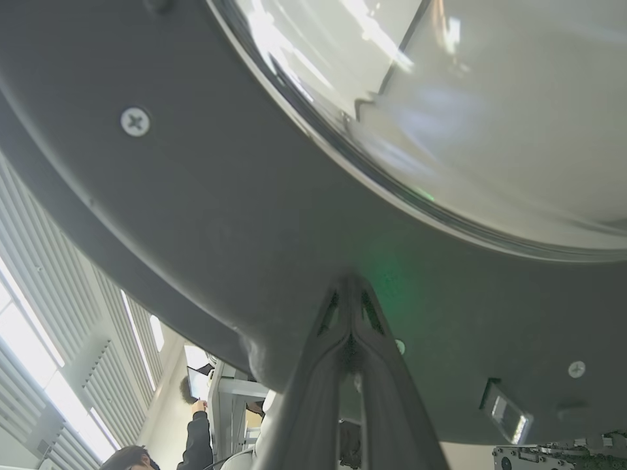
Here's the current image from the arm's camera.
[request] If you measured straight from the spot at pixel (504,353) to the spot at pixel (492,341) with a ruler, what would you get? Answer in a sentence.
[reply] I'd say 8 millimetres.
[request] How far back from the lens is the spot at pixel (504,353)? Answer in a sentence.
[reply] It's about 124 millimetres away.
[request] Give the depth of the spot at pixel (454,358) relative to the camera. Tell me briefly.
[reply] About 124 millimetres.
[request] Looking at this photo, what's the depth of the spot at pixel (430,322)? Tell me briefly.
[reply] 123 millimetres from the camera.
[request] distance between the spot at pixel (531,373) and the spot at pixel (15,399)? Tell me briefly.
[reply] 2808 millimetres or so.
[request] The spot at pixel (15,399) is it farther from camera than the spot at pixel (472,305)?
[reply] yes
